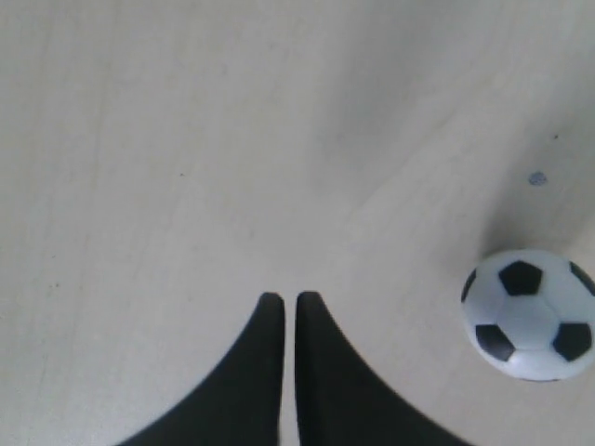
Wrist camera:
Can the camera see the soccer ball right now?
Yes.
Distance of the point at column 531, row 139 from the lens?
13 cm.
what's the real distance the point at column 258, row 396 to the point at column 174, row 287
8 cm.
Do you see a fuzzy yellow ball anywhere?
No.
